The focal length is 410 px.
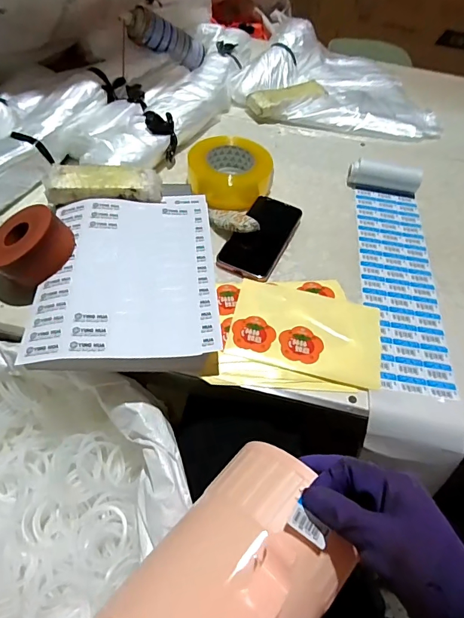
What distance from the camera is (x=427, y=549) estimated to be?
0.898 ft

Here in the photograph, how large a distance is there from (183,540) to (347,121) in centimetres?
79.2

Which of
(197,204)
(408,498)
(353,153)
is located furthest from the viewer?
(353,153)

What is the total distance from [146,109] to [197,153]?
6.45 inches

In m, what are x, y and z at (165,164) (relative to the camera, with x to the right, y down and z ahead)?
(-0.114, -0.246, 0.704)

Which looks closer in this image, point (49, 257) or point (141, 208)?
point (49, 257)

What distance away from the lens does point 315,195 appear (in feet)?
2.32

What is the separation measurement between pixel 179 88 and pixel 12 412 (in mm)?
623

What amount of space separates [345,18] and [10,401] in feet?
7.93

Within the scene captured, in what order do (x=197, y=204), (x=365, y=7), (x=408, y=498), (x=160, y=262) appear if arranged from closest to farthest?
(x=408, y=498) < (x=160, y=262) < (x=197, y=204) < (x=365, y=7)

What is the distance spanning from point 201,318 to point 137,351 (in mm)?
84

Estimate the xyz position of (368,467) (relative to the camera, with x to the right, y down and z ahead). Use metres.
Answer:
(0.104, 0.121, 0.315)

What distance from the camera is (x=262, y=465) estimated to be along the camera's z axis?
34.8 centimetres

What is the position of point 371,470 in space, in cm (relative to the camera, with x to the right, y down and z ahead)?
(10.5, 12.3, 31.3)

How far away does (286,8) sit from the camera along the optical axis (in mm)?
1719

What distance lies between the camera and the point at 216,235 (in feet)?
2.03

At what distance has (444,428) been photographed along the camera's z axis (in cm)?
47.1

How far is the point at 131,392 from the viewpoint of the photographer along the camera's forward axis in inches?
19.79

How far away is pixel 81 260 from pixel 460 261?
0.55 meters

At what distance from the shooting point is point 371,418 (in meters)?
0.47

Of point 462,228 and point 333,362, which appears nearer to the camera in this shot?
point 333,362

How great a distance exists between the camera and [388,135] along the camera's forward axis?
0.82 meters

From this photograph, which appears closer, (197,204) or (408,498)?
(408,498)
